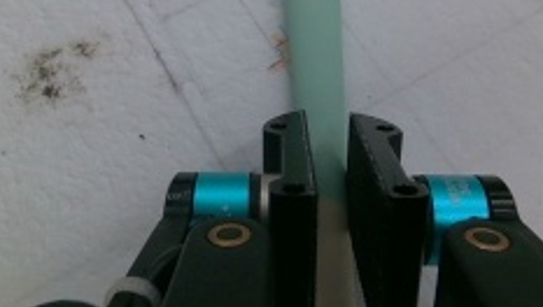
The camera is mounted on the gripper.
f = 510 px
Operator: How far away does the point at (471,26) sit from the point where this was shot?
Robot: 13 centimeters
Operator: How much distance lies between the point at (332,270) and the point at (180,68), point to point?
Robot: 6 centimeters
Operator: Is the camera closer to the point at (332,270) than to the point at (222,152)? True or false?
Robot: true
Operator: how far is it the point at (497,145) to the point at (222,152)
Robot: 6 centimeters
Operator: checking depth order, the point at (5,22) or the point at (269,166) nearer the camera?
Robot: the point at (269,166)
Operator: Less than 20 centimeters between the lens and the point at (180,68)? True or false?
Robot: true
